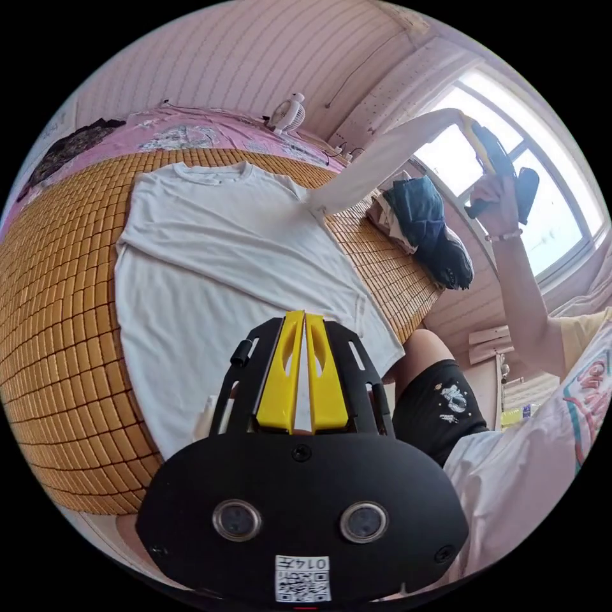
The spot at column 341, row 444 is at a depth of 4.8 centimetres.
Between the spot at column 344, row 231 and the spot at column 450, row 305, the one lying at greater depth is the spot at column 450, row 305.
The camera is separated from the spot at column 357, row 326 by 33.1 centimetres.
